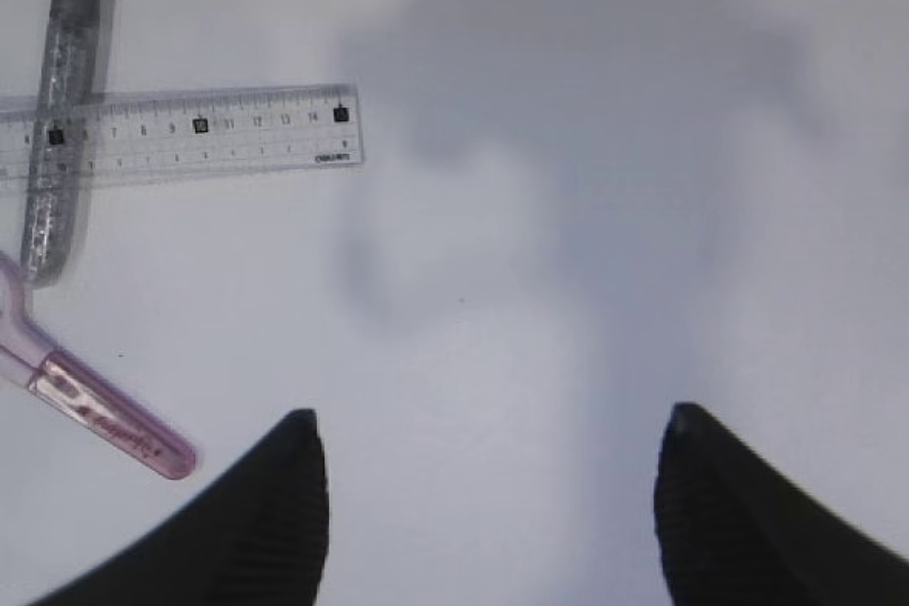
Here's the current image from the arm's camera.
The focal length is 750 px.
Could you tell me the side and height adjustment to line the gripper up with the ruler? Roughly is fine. 5 inches to the left, 0 inches up.
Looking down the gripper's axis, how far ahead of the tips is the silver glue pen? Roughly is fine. 7 inches.
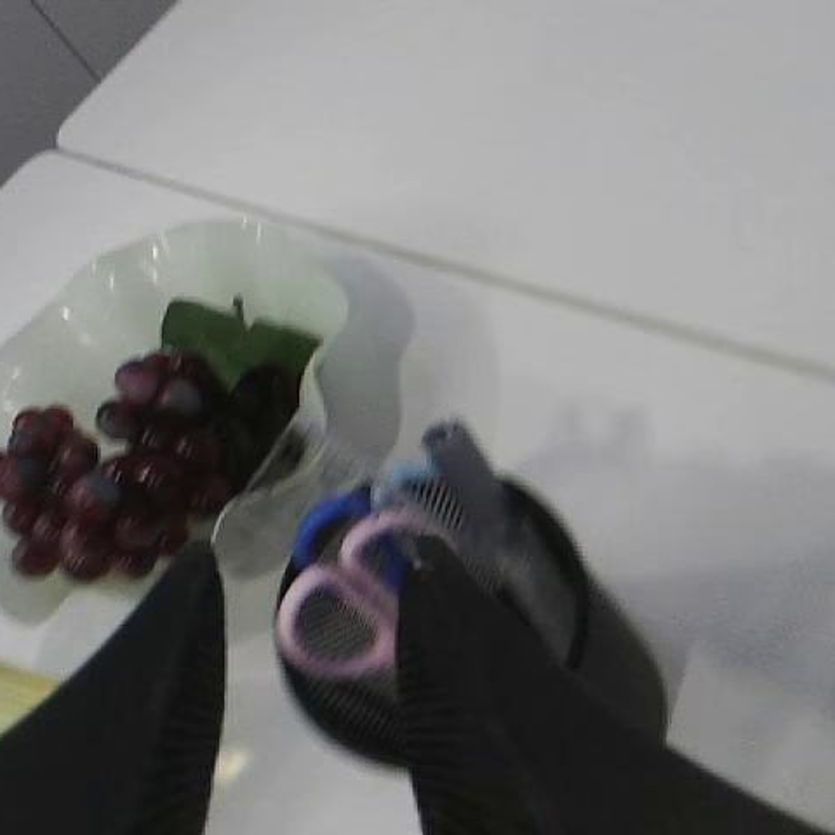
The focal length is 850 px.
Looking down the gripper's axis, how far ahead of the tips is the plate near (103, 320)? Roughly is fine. 14 inches.
